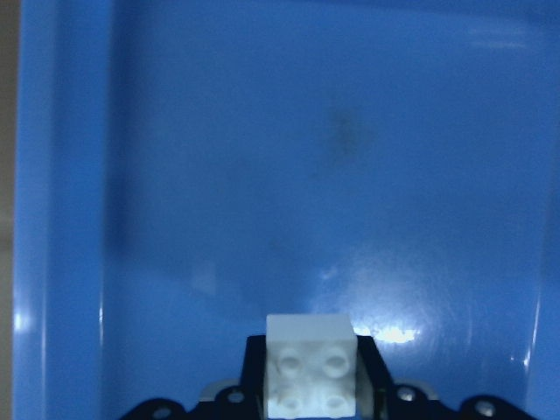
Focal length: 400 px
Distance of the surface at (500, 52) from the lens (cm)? 18.8 cm.
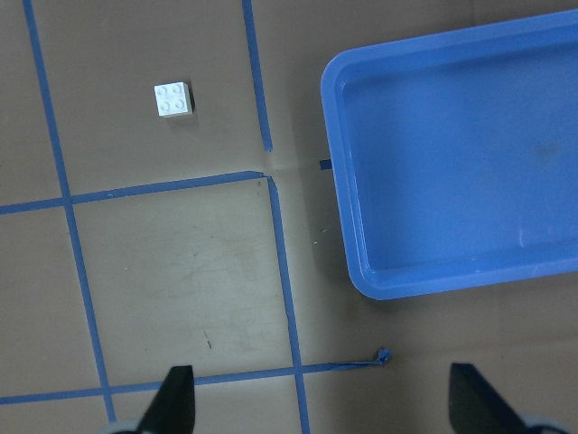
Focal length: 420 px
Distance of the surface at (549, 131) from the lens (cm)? 45.2 cm.
